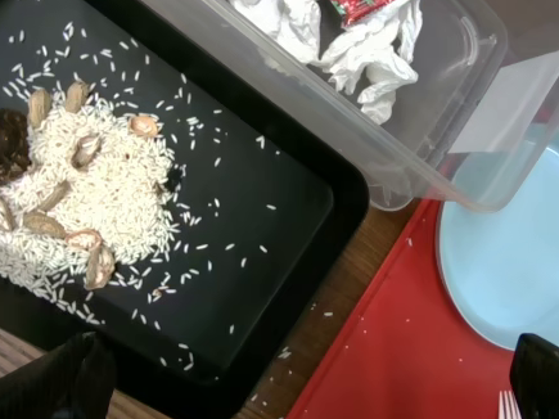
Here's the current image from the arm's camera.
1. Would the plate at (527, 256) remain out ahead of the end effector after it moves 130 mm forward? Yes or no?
yes
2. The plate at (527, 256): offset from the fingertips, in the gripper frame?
right 183 mm; down 121 mm; forward 230 mm
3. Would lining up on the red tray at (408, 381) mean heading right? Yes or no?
yes
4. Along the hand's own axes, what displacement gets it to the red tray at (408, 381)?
right 75 mm; down 193 mm; forward 162 mm
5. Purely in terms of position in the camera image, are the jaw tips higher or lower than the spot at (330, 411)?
higher
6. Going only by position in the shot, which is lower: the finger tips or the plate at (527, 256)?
the finger tips
